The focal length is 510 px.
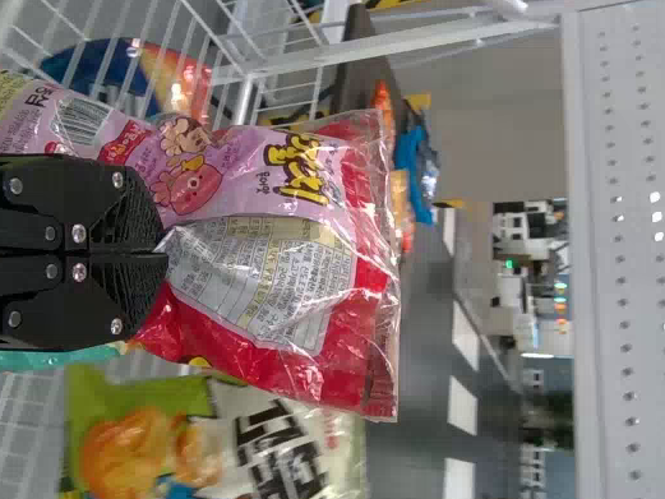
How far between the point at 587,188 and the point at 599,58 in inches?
4.84

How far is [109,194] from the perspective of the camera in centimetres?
14.3

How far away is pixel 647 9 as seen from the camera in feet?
1.368

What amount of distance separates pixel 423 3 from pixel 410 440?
3.528 m

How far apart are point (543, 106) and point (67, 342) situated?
6.319ft

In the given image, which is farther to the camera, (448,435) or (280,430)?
(448,435)

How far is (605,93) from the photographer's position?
40.5 centimetres

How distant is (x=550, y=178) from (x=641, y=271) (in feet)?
6.448

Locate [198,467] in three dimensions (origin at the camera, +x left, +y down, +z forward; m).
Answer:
(0.091, 0.148, 0.339)

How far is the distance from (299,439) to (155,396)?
11.0 cm

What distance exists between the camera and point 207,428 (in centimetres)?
35.1

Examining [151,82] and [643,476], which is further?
[151,82]

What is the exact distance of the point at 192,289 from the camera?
184mm

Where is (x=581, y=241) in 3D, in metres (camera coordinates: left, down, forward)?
(-0.185, -0.006, 0.372)

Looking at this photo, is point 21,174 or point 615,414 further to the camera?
point 615,414

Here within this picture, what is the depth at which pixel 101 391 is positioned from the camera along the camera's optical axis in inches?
14.32

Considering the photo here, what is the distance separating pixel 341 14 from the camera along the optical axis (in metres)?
1.961

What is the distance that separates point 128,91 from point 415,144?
1287mm

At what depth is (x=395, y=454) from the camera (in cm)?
405.6

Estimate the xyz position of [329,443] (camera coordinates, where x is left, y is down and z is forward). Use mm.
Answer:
(2, 139, 359)

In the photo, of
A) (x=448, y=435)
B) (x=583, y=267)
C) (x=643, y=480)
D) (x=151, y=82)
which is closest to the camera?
(x=643, y=480)

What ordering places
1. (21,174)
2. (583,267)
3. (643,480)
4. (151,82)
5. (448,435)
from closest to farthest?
1. (21,174)
2. (643,480)
3. (583,267)
4. (151,82)
5. (448,435)

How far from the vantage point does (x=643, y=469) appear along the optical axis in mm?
310
